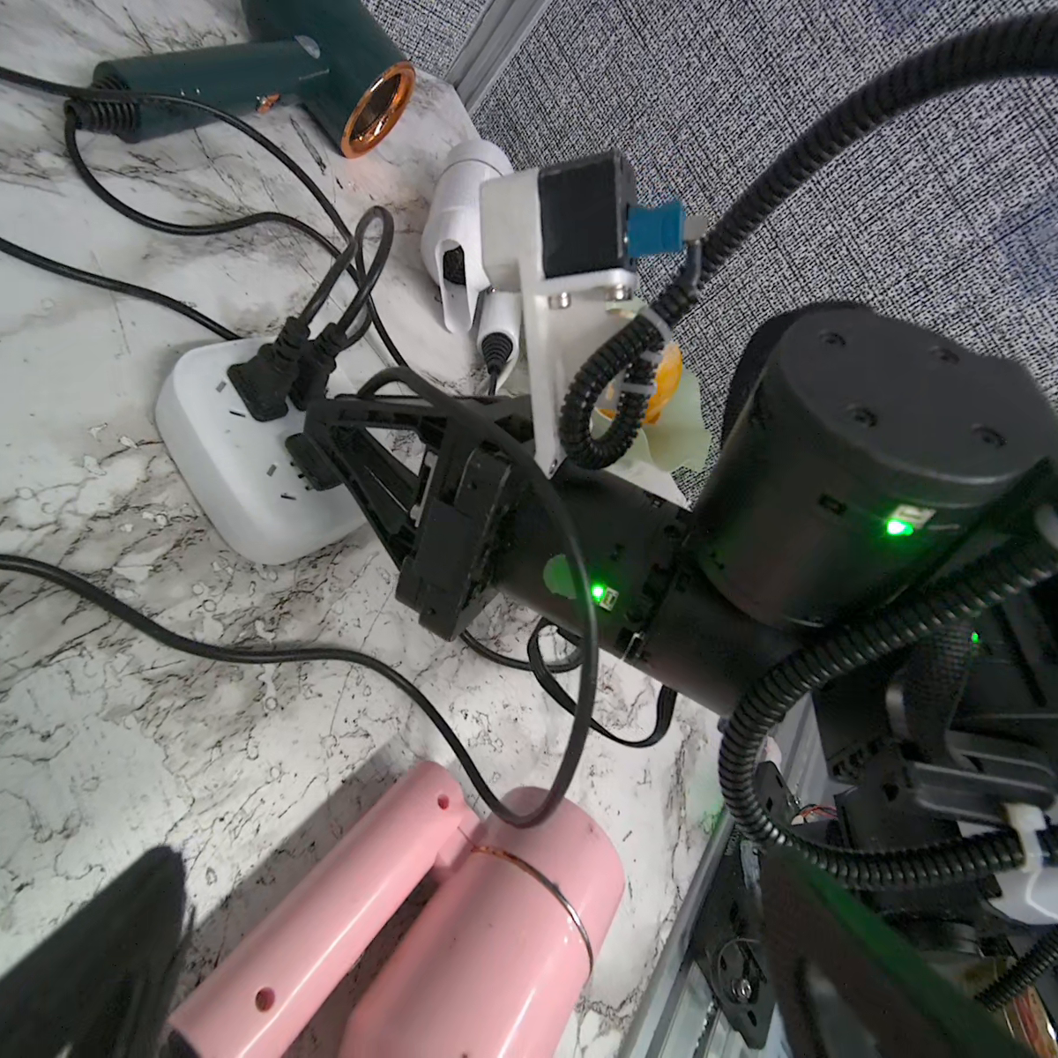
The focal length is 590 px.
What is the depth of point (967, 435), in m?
0.122
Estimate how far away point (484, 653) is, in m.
0.337
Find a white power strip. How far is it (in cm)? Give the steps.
Position in the image: (275, 516)
Edges: (193, 350), (304, 554)
Span in the image = sqrt((304 - 193)**2 + (554 - 350)**2) = 232 px
Real span ~ 9.5 cm
Distance from the camera = focal length * real span / span in the image = 590 * 9.5 / 232 = 24.2 cm
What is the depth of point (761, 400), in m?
0.132
